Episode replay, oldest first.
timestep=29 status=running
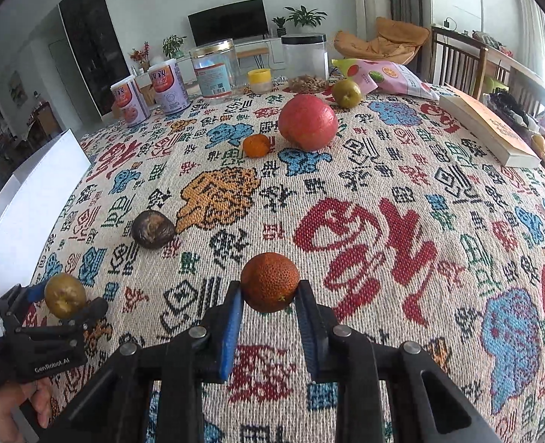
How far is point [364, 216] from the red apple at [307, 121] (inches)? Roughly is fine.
4
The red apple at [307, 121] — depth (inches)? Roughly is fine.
9
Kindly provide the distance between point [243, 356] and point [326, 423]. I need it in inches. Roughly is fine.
3
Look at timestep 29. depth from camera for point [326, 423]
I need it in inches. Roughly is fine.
4
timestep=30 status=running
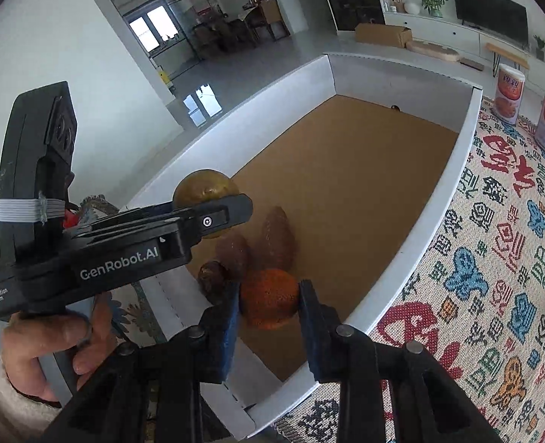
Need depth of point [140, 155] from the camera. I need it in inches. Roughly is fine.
68
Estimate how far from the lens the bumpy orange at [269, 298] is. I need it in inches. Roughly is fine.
4
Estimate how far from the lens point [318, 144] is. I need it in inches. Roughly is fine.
14
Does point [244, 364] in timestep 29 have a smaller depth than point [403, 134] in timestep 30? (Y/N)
Y.
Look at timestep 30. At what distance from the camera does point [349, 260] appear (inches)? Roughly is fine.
9
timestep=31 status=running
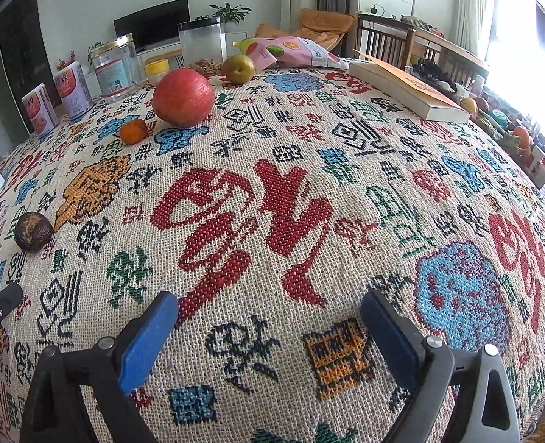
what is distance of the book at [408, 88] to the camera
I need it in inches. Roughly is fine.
10
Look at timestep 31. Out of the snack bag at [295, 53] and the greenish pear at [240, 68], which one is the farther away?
snack bag
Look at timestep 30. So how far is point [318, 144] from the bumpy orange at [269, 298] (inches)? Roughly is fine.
12
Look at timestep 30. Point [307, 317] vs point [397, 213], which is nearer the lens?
point [307, 317]
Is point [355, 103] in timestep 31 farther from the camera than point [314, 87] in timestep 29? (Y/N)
N.
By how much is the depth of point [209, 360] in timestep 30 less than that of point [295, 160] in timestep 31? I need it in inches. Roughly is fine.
5
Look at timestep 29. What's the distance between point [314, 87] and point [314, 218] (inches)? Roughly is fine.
12
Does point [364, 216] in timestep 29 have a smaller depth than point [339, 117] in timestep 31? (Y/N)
Y.
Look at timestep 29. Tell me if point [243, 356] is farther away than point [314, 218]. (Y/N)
N.
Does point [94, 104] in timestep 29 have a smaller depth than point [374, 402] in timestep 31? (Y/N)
N.
